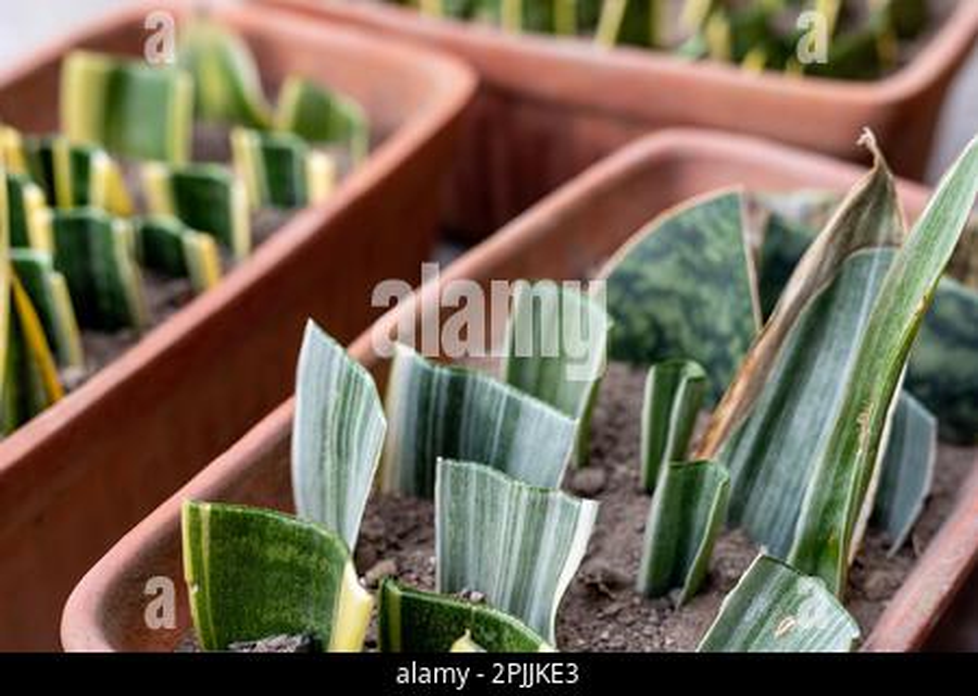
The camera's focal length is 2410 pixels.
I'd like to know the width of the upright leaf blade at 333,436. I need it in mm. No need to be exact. 31
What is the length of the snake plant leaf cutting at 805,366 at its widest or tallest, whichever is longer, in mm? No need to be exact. 136
